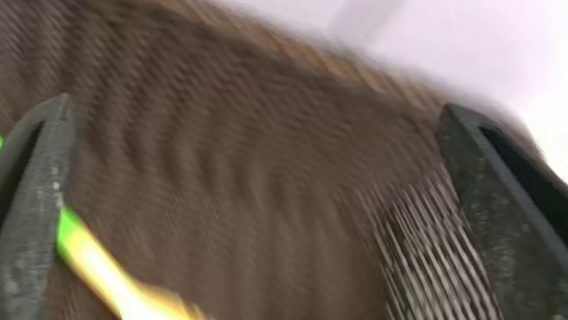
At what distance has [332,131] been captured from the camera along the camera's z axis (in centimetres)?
31.5

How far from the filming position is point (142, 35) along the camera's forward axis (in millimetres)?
266

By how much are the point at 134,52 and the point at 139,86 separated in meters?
0.02

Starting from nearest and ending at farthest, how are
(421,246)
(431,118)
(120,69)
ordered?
(120,69) < (431,118) < (421,246)

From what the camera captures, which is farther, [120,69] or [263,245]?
[263,245]

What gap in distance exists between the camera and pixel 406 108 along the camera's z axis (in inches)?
11.76

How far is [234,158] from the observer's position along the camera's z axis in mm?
333

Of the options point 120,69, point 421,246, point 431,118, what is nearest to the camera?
point 120,69

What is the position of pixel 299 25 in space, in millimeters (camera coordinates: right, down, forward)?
(7, -63, 281)

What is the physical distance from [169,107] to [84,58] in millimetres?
50

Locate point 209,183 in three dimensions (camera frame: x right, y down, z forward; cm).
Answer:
(-4.2, 1.3, 33.2)

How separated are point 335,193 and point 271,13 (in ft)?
0.41

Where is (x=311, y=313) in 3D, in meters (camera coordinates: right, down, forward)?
(0.013, 0.080, 0.320)

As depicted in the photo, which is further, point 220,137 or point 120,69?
point 220,137

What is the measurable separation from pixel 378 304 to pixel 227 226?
91 mm

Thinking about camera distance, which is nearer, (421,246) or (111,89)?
(111,89)

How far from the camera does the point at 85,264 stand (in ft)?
0.88

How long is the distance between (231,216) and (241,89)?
0.07 m

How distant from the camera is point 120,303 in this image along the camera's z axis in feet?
0.89

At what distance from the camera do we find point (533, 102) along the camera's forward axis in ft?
1.03

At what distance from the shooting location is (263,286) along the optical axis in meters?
0.32

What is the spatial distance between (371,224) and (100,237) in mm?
154

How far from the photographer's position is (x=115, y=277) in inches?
10.67
